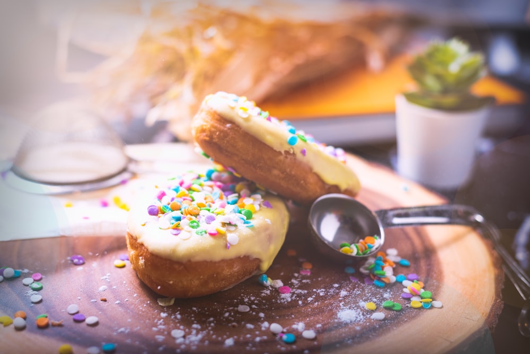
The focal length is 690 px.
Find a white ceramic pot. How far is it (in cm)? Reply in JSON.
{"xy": [436, 143], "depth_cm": 46.2}
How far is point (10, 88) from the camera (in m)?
0.408
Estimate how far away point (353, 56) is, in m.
0.591
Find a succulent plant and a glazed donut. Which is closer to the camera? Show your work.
Succulent plant: at (447, 76), depth ≈ 45.5 cm
Glazed donut: at (269, 150), depth ≈ 34.6 cm
Depths: 34.6 < 45.5
Closer: glazed donut
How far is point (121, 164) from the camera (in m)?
0.424
